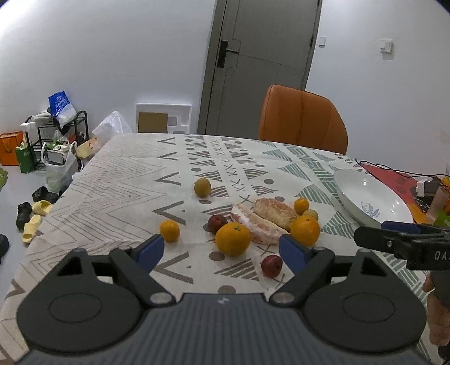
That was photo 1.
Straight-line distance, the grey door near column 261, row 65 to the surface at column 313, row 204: 153.7 cm.
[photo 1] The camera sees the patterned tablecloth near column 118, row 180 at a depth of 31.3 cm.
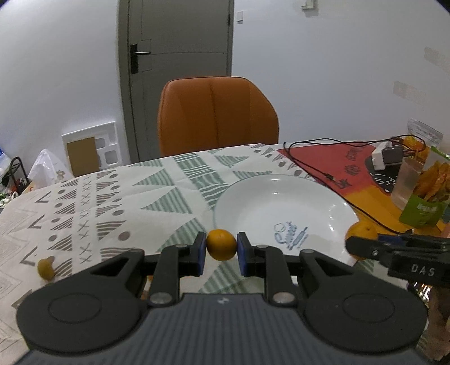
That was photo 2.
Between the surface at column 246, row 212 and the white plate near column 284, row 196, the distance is 7.2 cm.
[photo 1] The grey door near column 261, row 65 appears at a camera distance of 147.1 cm.
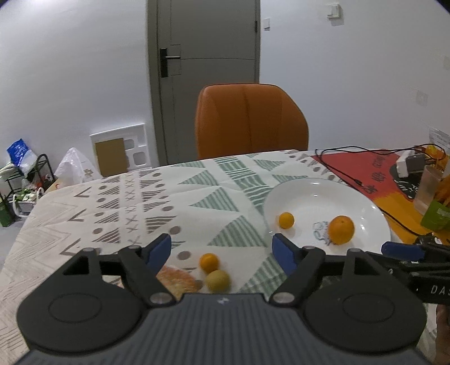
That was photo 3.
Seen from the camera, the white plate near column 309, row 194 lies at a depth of 34.2 cm.
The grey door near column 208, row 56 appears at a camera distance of 136.6 cm.
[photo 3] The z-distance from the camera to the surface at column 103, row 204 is 35.2 cm.
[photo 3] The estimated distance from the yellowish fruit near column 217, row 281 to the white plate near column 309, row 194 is 22.3 cm.
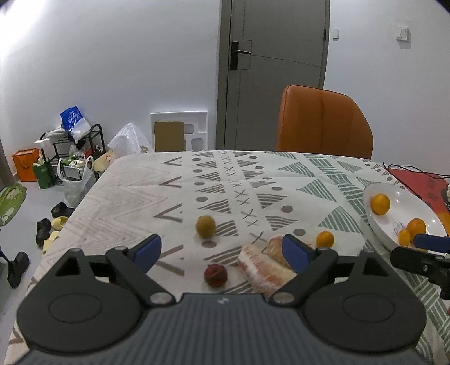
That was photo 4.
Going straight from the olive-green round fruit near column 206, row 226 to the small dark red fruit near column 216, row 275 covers 6.9 cm.
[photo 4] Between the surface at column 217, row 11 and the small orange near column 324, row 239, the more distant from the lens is the surface at column 217, row 11.
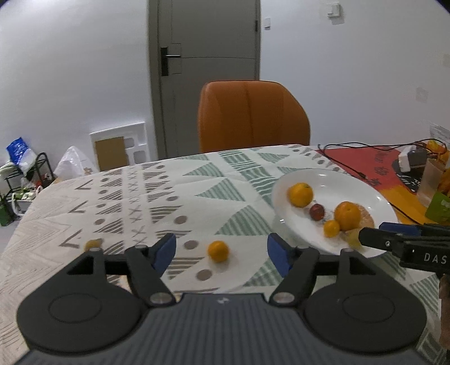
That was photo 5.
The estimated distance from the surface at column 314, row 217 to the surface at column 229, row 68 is 154.7 cm.
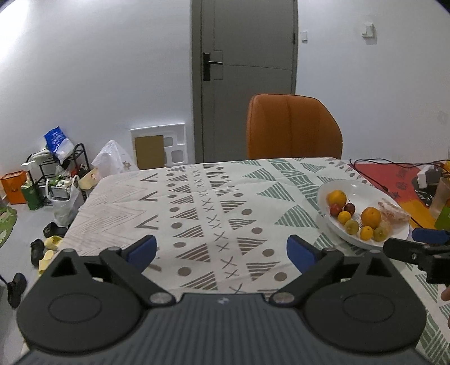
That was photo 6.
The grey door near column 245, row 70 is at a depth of 148.4 cm.
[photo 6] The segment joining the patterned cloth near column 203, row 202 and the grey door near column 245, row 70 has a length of 147.5 cm.
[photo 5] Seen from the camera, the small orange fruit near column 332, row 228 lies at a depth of 24.7 cm.
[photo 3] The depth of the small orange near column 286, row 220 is 28.6 cm.
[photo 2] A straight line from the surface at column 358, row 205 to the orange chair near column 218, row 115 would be 57.8 cm long.
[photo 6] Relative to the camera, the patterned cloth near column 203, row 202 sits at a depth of 39.3 cm.
